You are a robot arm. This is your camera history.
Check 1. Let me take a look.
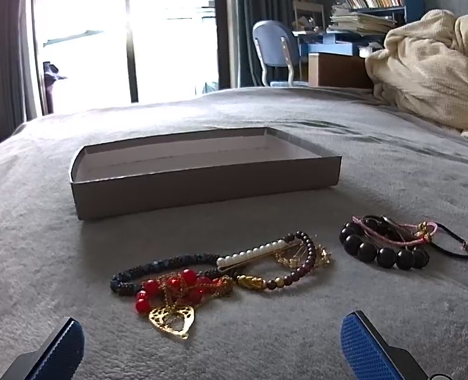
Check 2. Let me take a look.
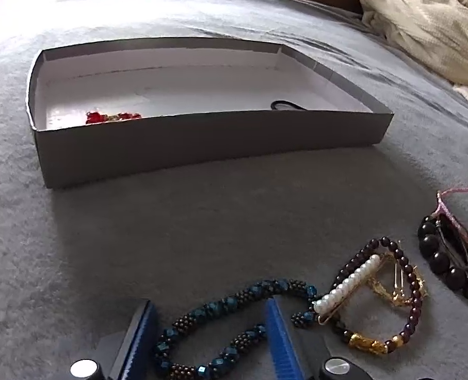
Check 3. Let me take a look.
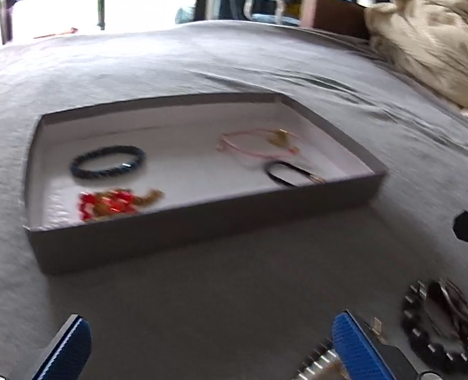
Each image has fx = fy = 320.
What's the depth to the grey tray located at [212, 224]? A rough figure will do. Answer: 0.2 meters.
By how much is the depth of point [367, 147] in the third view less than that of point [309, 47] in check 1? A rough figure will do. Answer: 1.6 meters.
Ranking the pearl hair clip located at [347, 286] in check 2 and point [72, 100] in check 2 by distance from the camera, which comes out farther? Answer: Point [72, 100] in check 2.
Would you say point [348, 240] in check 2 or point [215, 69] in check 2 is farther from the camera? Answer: Point [215, 69] in check 2.
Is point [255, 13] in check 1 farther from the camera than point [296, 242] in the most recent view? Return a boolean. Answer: True
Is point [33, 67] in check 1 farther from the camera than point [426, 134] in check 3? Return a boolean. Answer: True
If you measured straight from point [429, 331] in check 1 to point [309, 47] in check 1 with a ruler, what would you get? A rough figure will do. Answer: 2.2 meters.
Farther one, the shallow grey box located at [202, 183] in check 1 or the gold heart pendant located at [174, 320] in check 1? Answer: The shallow grey box.
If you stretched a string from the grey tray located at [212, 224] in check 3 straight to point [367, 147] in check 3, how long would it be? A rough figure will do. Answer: 0.3 meters.
